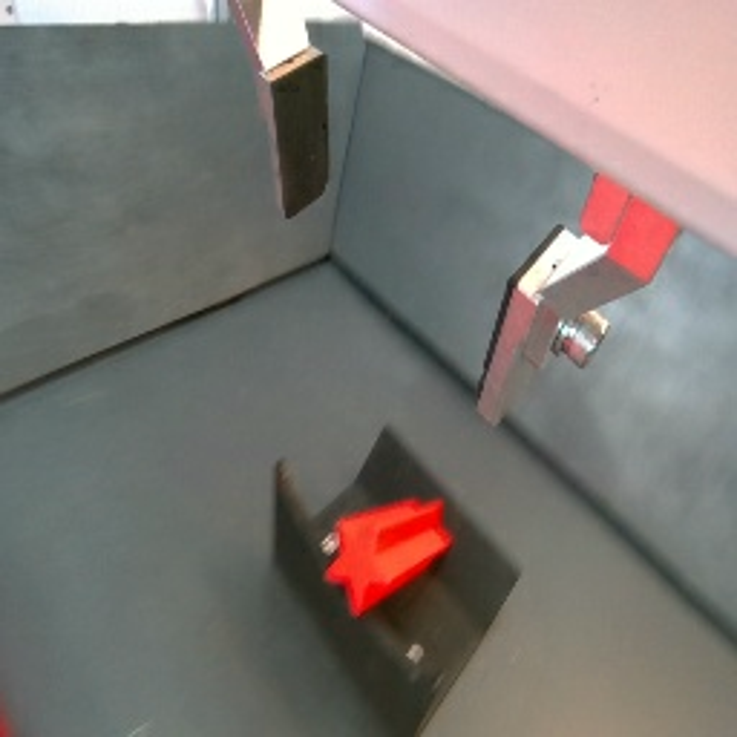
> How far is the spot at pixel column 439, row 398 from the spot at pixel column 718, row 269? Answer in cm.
24.0 cm.
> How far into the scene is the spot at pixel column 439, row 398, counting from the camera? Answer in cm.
42.2 cm.
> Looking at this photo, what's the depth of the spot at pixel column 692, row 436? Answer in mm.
347 mm.
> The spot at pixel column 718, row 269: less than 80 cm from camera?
Yes.
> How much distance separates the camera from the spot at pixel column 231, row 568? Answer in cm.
29.4 cm.
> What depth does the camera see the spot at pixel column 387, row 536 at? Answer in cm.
23.5 cm.
